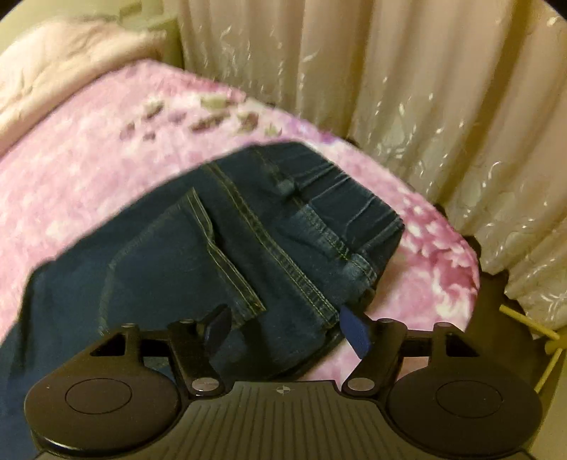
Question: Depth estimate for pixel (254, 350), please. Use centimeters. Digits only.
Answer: 18.0

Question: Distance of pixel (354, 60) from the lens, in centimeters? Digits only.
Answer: 73.7

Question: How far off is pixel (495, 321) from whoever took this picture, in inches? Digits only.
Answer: 29.7

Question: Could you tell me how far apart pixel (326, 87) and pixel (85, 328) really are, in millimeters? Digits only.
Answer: 953

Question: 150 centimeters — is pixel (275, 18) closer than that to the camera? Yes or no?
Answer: yes

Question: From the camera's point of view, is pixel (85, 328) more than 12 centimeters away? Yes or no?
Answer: yes

